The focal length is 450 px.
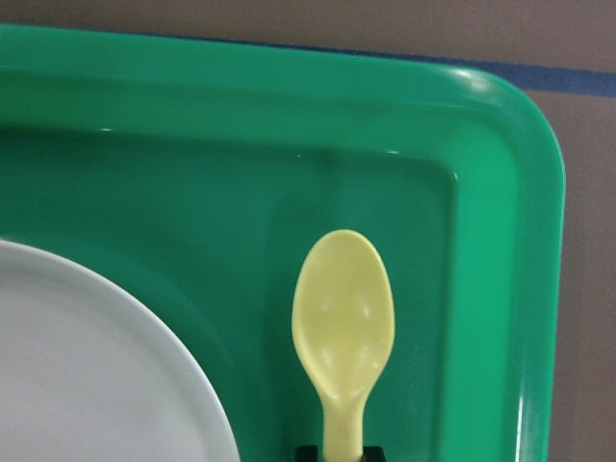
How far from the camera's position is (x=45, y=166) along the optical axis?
16.2 cm

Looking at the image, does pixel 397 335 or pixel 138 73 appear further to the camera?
pixel 397 335

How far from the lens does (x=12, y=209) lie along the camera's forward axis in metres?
0.162

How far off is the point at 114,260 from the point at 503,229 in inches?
5.50

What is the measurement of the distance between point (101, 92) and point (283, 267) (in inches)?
3.33

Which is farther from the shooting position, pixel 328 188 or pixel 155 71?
pixel 328 188

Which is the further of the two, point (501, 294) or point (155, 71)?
point (501, 294)

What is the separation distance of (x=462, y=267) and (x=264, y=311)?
0.077 meters

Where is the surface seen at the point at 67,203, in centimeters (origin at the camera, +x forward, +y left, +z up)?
(16.3, 8.8, 1.1)

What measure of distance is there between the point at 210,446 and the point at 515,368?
4.17 inches

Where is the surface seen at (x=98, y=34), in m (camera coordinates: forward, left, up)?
(0.131, 0.061, 0.058)

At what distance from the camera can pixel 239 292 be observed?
0.168m

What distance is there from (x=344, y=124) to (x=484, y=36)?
2.82 inches

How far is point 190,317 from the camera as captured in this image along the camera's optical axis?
0.546ft

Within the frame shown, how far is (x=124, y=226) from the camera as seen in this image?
16.4 cm

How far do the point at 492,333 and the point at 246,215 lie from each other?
0.097 m

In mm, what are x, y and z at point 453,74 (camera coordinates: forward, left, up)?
(140, -46, 50)

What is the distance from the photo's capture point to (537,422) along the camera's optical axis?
0.145 m

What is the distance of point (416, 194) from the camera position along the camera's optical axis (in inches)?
6.78

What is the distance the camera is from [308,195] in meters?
0.169

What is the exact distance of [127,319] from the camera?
14.9 centimetres
